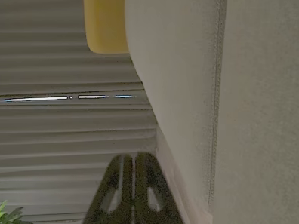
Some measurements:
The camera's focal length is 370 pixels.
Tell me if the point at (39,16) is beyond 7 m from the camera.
No.
